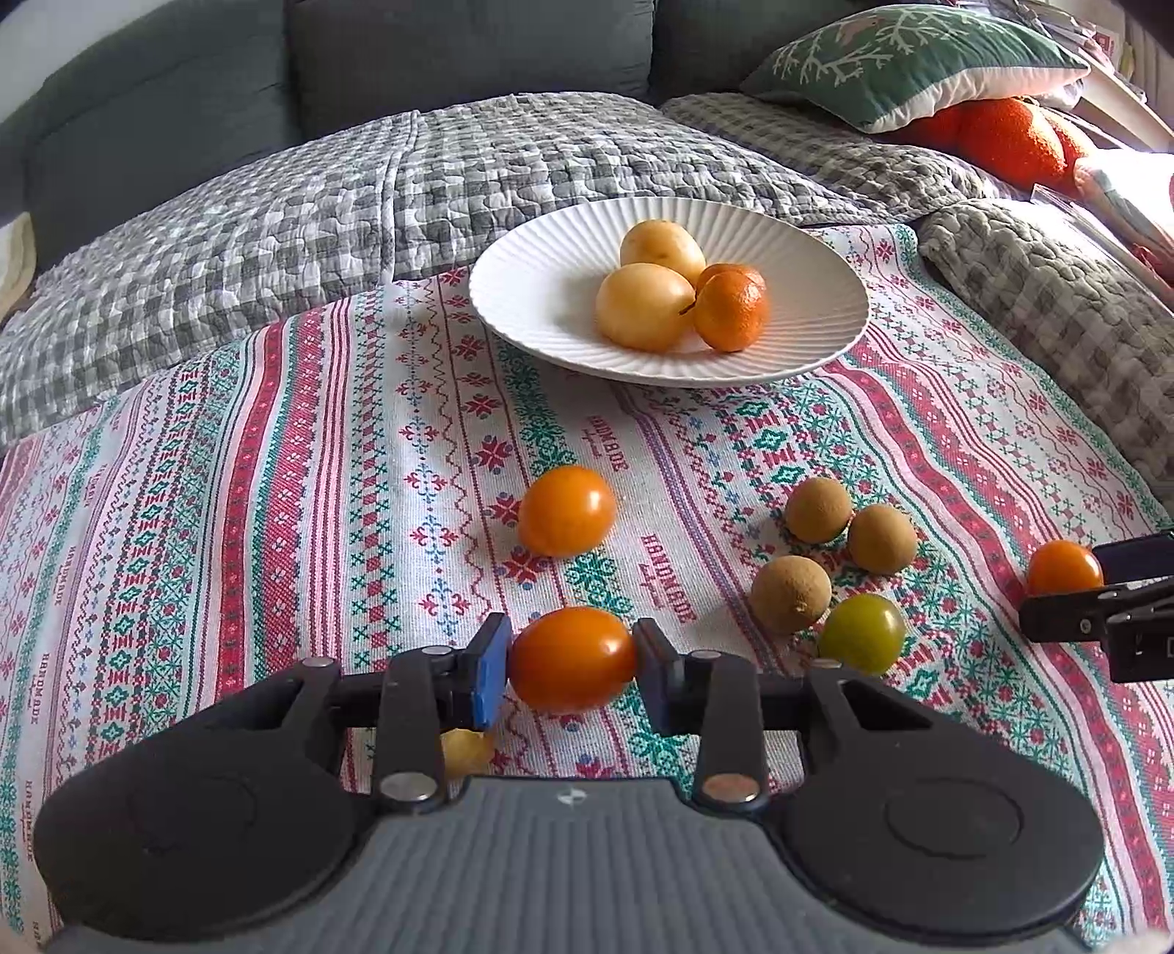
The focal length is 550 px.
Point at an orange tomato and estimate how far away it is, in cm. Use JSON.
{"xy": [572, 660], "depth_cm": 13.2}
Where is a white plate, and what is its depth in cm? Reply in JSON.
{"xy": [536, 282], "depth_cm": 28.6}
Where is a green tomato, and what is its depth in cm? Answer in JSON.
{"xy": [862, 634], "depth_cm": 14.6}
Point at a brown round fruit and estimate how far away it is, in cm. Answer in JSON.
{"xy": [817, 514], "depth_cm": 18.6}
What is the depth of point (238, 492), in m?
0.223
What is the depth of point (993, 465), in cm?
20.7
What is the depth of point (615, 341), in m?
0.258
